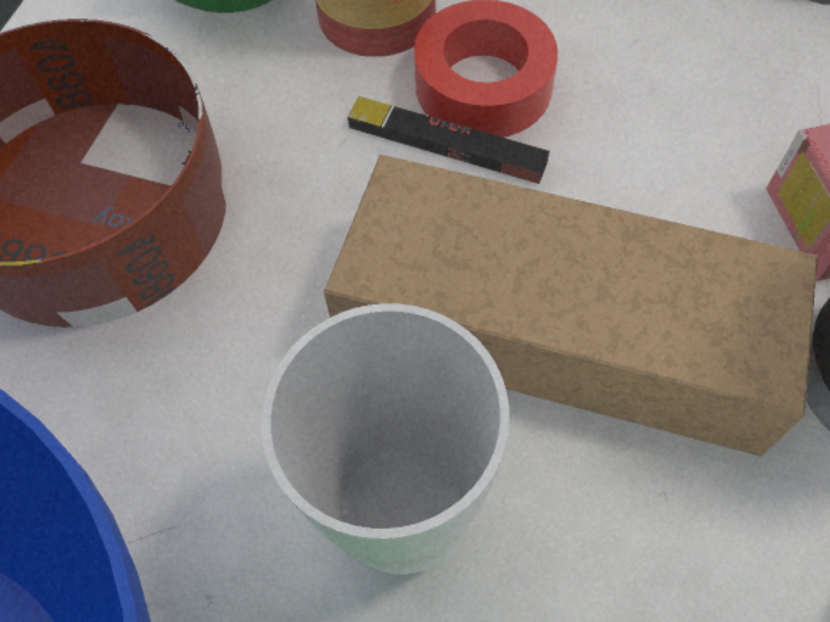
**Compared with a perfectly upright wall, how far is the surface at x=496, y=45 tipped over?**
0°

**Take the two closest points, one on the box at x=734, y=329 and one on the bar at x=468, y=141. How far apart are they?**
1 in

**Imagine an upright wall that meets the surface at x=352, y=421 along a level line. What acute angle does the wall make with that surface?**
7°

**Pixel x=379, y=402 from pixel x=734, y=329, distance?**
4 in

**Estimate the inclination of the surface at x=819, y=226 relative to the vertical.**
0°

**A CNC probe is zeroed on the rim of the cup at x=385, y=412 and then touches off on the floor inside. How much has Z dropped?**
3 in

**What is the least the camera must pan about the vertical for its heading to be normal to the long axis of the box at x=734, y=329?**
17°

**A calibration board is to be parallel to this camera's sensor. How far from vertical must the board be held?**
62°

